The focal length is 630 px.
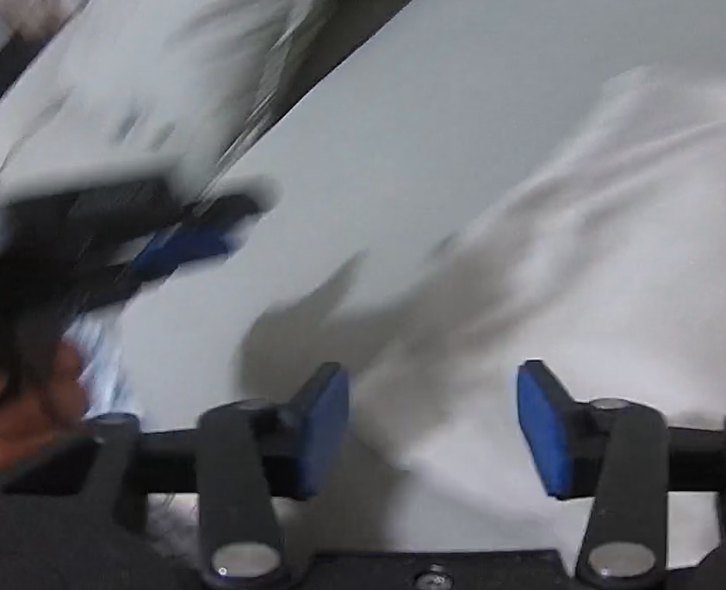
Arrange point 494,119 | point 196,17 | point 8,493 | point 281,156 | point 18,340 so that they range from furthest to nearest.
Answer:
point 196,17 → point 281,156 → point 494,119 → point 18,340 → point 8,493

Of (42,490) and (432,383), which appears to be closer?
(42,490)

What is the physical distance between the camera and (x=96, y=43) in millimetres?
855

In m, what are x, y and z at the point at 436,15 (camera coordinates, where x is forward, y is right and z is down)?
(0.582, 0.069, -0.273)

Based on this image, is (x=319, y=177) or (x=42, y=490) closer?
(x=42, y=490)

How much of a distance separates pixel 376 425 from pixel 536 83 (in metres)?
0.273

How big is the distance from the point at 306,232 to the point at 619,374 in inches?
10.30

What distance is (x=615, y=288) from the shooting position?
27.9 centimetres

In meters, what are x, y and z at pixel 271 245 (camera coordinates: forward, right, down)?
(0.463, -0.067, -0.035)

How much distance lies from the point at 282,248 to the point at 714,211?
0.289 metres

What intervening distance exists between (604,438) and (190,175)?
25.09 inches

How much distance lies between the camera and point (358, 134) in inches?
19.85

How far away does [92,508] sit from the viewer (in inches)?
2.65

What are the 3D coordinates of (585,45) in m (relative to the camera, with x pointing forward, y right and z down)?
(0.424, 0.162, -0.183)

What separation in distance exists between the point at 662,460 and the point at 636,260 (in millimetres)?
229

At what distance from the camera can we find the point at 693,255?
0.883 ft

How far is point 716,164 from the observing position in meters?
0.295

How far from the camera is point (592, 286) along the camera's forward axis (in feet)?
0.938

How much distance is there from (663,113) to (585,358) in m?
0.177

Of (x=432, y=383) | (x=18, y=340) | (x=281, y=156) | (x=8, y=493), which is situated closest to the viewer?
(x=8, y=493)

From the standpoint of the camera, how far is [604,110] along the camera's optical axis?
0.367 meters

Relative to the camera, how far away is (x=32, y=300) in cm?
23.2

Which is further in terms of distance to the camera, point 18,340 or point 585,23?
point 585,23
